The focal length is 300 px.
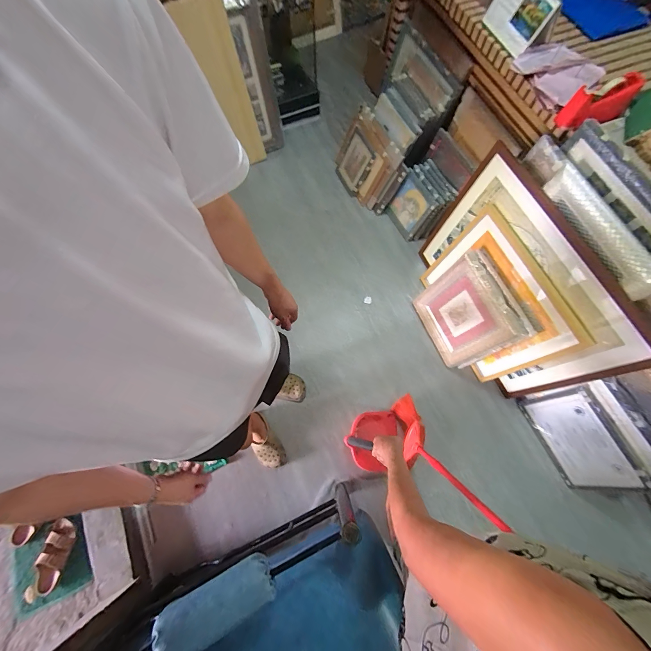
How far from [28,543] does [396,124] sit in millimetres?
2311

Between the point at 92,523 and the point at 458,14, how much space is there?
2.340 metres

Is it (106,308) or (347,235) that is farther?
(347,235)

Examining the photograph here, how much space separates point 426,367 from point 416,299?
1.071 ft

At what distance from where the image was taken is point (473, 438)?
128.6cm

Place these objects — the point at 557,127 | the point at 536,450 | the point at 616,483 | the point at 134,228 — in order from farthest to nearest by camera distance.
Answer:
the point at 536,450, the point at 616,483, the point at 557,127, the point at 134,228

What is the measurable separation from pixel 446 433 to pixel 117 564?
4.468 feet

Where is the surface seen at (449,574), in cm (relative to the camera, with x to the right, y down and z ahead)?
(14.0, 28.0, 34.0)

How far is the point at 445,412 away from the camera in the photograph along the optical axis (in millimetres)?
1338

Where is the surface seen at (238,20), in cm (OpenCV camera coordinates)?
(-38.2, -133.6, 132.6)

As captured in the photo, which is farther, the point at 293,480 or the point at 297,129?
the point at 297,129

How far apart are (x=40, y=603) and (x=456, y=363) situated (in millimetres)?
1852

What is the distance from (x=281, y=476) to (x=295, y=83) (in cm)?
206.2

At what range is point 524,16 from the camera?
950 mm

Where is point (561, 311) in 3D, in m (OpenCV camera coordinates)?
(0.781, -0.046, 1.002)

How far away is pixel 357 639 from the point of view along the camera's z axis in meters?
0.770

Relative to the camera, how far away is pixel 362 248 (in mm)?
1603

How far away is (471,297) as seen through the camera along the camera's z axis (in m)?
1.194

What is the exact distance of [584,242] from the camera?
88.5cm

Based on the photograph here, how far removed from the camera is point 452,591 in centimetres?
33.6

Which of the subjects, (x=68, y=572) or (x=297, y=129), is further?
(x=297, y=129)

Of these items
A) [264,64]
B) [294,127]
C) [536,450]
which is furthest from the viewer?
[294,127]

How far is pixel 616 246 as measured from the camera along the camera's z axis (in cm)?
83.0
